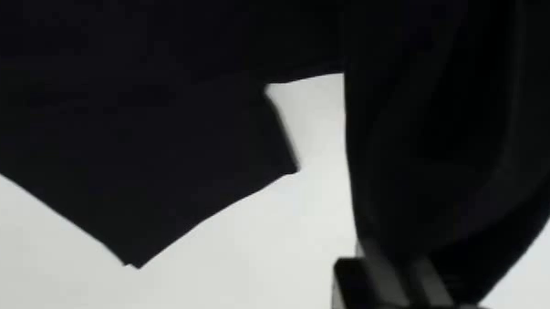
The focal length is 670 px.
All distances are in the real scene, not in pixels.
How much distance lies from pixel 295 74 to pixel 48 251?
0.274 metres

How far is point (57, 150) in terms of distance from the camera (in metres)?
0.493

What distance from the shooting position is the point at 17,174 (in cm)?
51.0

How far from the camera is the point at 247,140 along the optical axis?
19.62 inches

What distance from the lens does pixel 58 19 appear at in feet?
1.429

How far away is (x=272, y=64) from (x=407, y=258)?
31.2 cm

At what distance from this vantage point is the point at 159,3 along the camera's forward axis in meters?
0.432

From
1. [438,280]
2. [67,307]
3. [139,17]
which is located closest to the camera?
[438,280]

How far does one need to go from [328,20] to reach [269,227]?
19.2 cm

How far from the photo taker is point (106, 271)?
0.585m

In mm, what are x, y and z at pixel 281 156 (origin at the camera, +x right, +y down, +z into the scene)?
(5, 2, 507)

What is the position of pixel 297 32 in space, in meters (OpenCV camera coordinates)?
(0.015, -0.078, 0.440)

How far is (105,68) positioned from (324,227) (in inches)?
8.56

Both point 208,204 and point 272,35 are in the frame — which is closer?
point 272,35

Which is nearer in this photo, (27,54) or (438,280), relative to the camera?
(438,280)

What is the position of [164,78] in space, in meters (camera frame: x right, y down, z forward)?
(-0.076, -0.051, 0.462)

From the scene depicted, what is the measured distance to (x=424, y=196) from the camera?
15.6 centimetres

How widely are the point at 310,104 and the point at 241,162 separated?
71mm

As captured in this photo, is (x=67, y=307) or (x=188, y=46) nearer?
(x=188, y=46)

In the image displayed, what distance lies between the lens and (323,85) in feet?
1.555

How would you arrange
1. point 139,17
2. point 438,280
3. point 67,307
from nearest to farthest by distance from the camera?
point 438,280
point 139,17
point 67,307

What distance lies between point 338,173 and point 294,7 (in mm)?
144

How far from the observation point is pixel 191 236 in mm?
559
